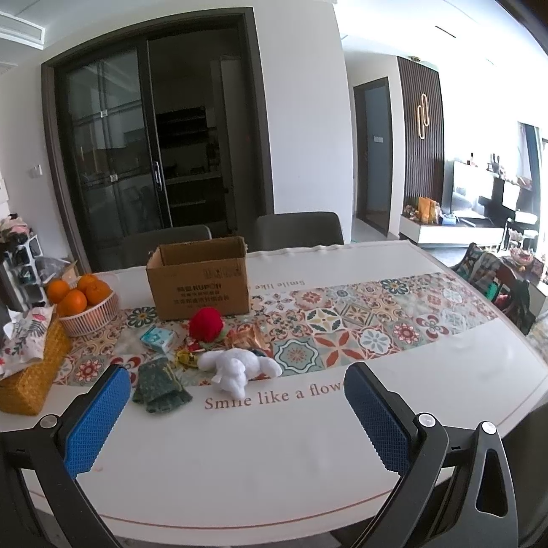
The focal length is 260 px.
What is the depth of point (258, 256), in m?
0.937
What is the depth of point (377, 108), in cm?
253.9
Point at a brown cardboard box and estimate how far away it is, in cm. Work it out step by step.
Position in the image: (191, 276)
Edge pixels: (149, 283), (246, 274)
Apparent size = sqrt((246 - 149)^2 + (283 - 274)^2) = 97 px
Physical size: about 22.4 cm
Depth = focal length * physical size / apparent size = 260 * 22.4 / 97 = 60.0 cm
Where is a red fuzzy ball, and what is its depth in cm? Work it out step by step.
Position in the image: (207, 322)
Edge pixels: (195, 338), (218, 311)
Apparent size = sqrt((218 - 195)^2 + (338 - 311)^2) = 35 px
Physical size: about 7.6 cm
Depth = focal length * physical size / apparent size = 260 * 7.6 / 35 = 56.5 cm
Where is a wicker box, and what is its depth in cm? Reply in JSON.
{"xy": [32, 390], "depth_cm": 38.3}
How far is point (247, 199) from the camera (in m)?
1.876
